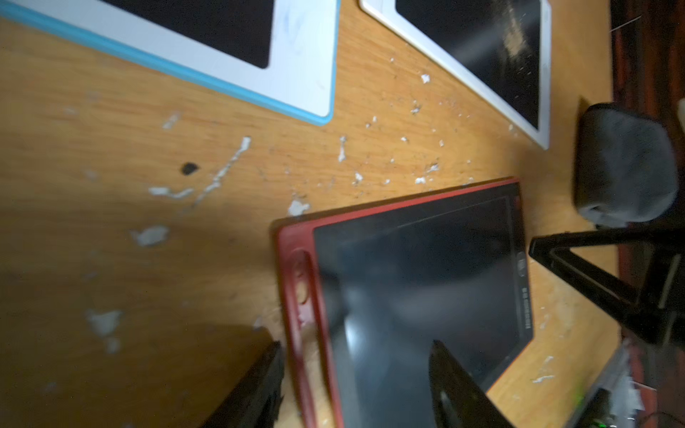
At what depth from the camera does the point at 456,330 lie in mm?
161

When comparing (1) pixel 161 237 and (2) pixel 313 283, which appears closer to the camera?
(1) pixel 161 237

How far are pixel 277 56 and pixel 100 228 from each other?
3.21 inches

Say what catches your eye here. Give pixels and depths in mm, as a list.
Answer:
- dark grey cloth (622,166): 303 mm

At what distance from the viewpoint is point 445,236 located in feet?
0.510

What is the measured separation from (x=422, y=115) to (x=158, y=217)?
14.2 cm

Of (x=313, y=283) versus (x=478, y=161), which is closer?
(x=313, y=283)

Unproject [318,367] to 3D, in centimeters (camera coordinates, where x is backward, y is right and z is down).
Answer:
(-10.7, -1.4, 6.3)

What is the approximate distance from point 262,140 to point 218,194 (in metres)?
0.026

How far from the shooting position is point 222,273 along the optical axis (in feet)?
0.286

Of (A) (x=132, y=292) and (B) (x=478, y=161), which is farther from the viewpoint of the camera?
(B) (x=478, y=161)

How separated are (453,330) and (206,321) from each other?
14.5 centimetres

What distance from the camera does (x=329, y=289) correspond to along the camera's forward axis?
0.108 metres

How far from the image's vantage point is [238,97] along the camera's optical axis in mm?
90

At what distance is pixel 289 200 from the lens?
0.333 ft

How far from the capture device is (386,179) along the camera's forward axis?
0.132 metres

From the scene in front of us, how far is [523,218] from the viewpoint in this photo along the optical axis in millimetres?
223

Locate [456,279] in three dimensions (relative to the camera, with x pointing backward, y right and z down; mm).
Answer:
(-162, 72, 40)
